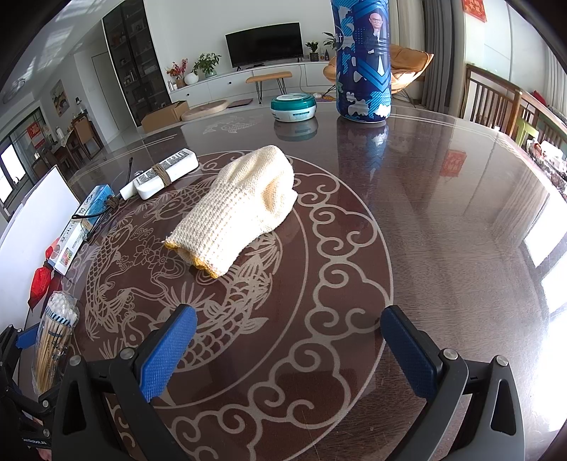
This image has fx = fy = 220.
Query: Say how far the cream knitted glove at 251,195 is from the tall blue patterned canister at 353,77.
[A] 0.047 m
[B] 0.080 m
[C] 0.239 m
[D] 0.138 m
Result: C
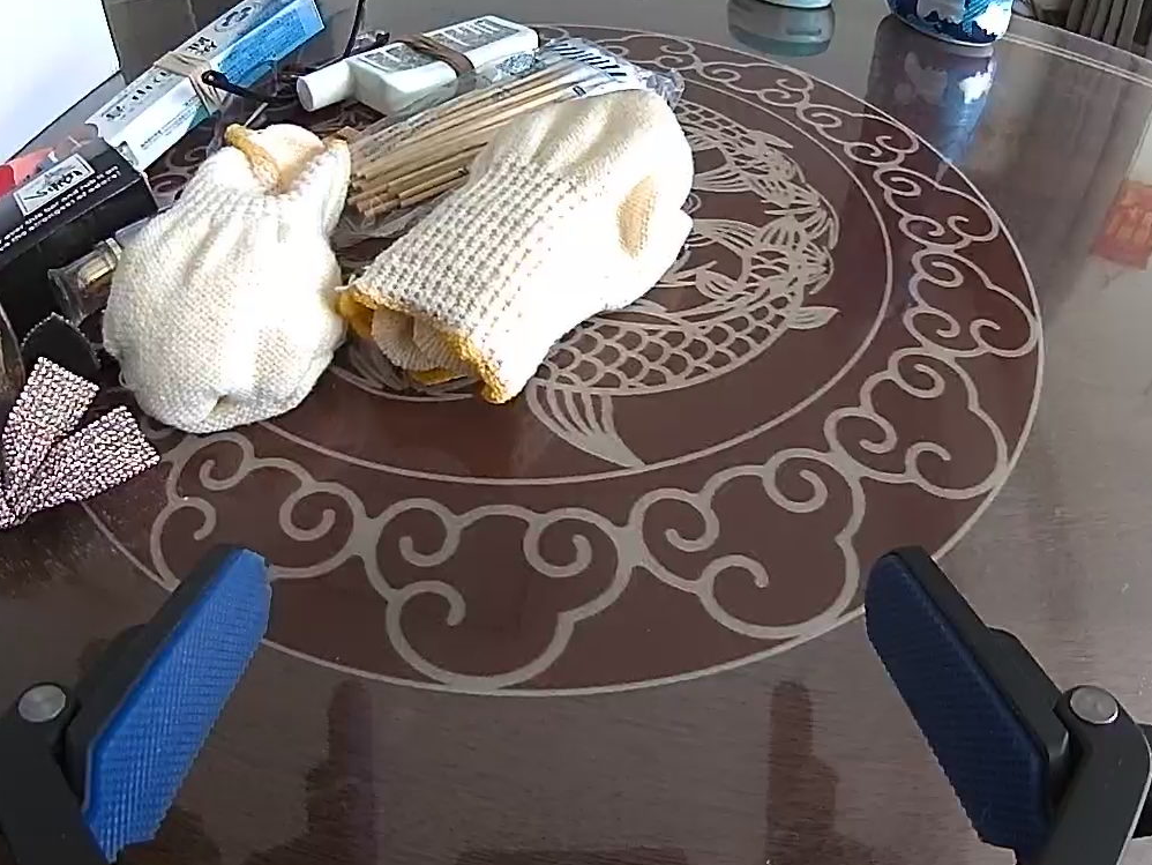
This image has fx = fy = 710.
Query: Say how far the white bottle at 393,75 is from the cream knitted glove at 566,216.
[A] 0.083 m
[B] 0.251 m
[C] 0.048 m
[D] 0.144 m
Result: D
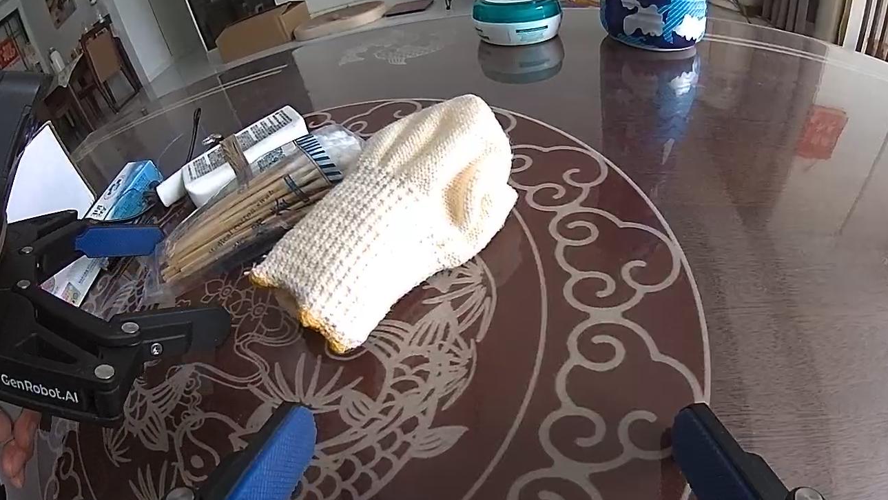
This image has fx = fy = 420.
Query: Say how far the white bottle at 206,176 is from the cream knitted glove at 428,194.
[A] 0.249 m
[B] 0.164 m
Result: B
